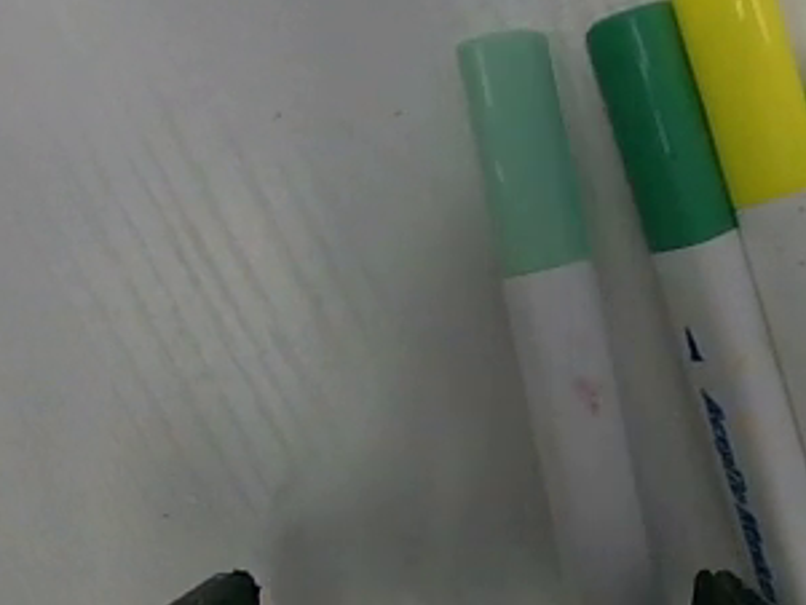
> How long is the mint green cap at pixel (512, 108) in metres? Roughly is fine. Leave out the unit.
0.03
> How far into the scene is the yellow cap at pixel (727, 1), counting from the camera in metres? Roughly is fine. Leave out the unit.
0.13
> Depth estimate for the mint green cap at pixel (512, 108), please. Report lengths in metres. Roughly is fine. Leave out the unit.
0.14
